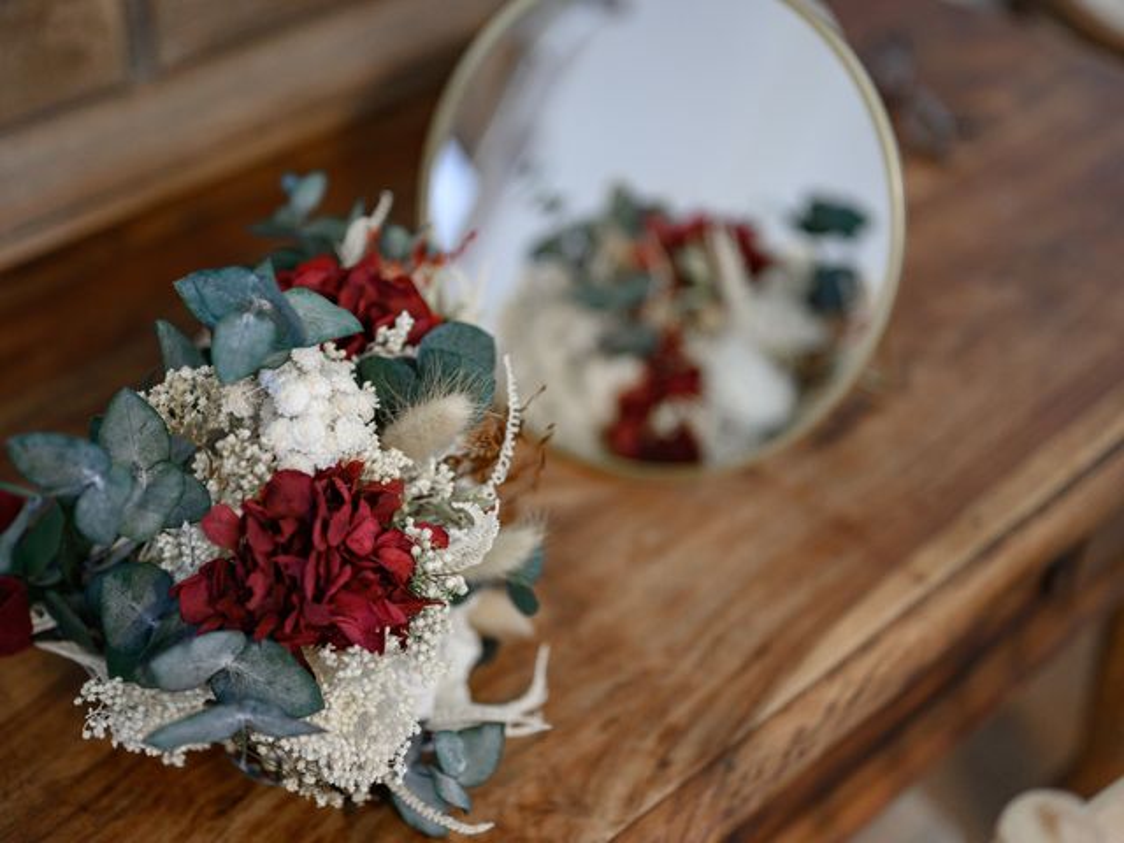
### Please tell me how long the eucalyptus leaf at x=227, y=726 is. Roughly is fine.
6 cm

### What's the overall length of the red rose-like bloom at x=308, y=564? Roughly is fine.
9 cm

